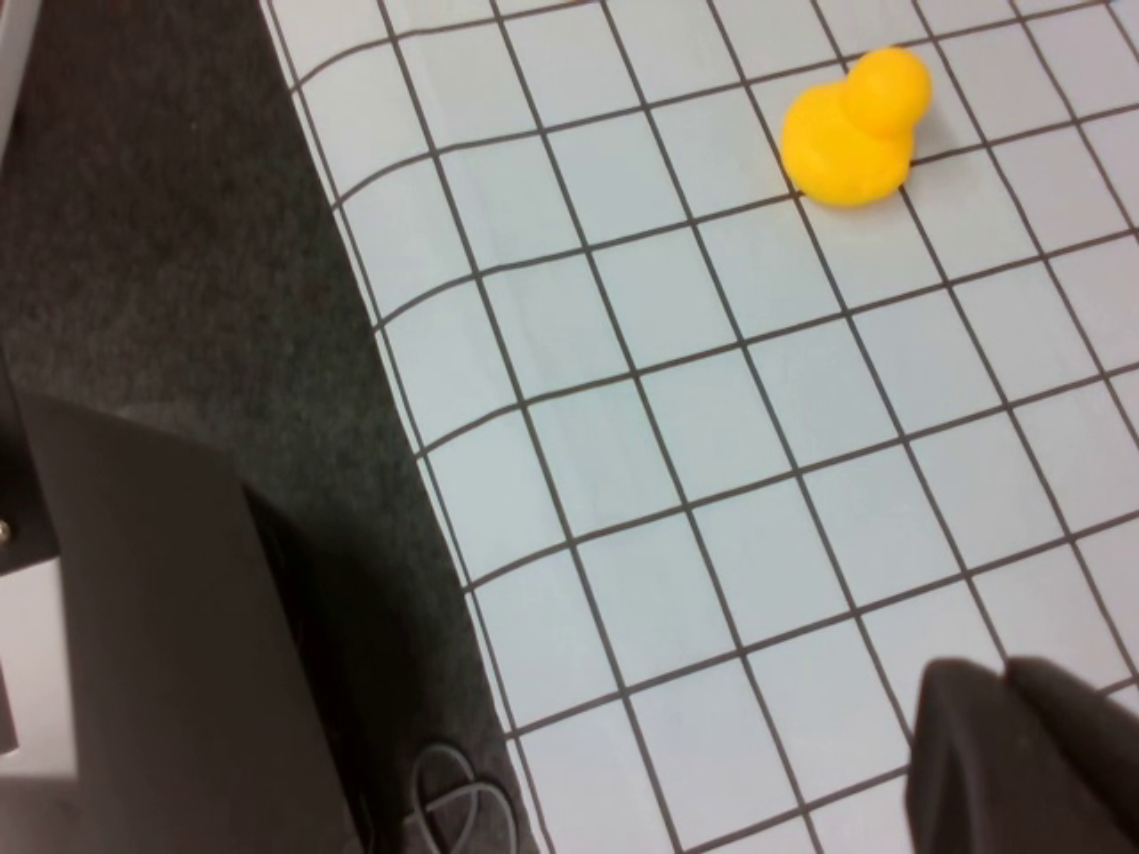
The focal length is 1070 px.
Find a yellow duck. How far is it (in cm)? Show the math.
Location: (858, 128)
Opposite edges: (791, 105), (914, 141)
Apparent size = √((914 - 791)² + (141 - 105)²) = 128 px
Real size ≈ 4.5 cm
Depth = focal length · real size / apparent size = 1070 · 4.5 / 128 = 37.6 cm
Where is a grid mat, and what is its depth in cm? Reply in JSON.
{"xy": [714, 447], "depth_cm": 36.2}
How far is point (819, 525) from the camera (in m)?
0.358
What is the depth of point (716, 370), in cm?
37.0
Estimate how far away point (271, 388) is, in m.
1.212
